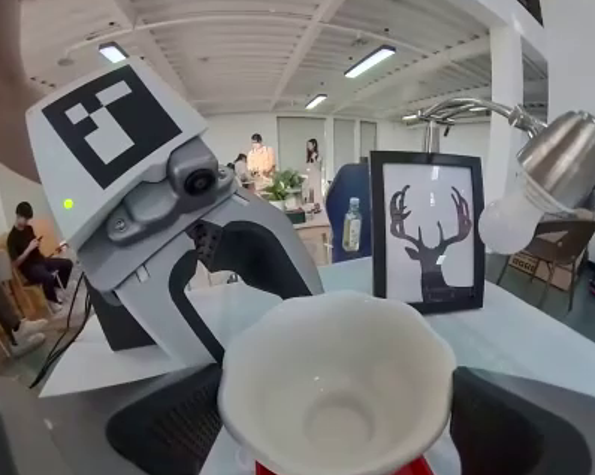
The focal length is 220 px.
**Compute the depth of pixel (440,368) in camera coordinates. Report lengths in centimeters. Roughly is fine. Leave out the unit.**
7

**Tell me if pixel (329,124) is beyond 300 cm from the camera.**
yes

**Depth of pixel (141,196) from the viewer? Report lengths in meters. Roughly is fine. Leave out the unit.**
0.11

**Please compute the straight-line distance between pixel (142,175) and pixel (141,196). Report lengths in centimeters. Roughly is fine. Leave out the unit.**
1

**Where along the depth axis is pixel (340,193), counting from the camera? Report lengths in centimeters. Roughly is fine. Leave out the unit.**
106

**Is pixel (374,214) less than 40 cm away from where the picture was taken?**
yes

